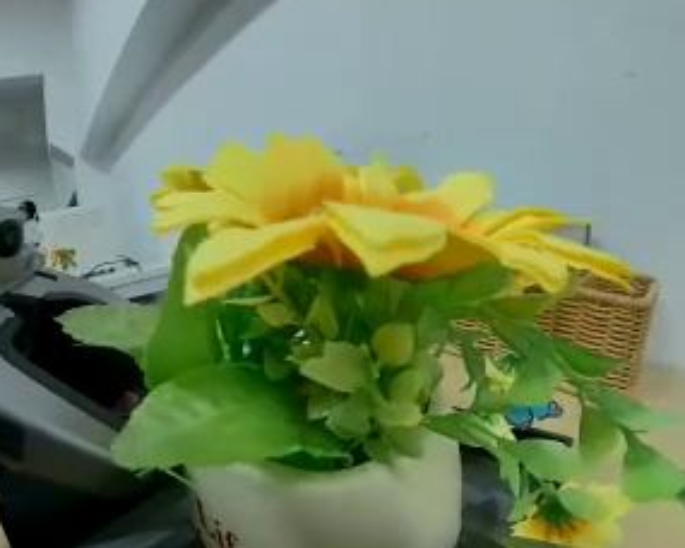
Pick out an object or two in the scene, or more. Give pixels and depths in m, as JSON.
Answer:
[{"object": "pot", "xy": [337, 537], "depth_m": 0.087}]

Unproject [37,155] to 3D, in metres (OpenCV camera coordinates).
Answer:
(-3.009, -1.346, 3.031)

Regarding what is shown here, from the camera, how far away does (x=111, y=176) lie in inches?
86.05

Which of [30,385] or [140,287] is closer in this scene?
[30,385]

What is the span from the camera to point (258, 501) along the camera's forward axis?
0.310 feet

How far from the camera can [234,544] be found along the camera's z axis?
103 millimetres

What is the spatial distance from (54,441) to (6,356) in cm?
4.5

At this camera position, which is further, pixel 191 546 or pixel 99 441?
pixel 99 441

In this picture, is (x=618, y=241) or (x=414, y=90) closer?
(x=618, y=241)

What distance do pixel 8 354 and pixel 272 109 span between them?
0.749 meters

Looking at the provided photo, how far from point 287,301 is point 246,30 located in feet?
3.014

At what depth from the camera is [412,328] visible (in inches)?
3.45

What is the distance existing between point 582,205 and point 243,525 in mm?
428

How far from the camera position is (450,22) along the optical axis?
44.2 cm

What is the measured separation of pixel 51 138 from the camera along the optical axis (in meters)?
2.241

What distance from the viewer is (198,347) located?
0.092m

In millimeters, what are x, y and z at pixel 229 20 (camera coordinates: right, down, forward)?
(-264, -635, 821)

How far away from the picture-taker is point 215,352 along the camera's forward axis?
0.093 metres
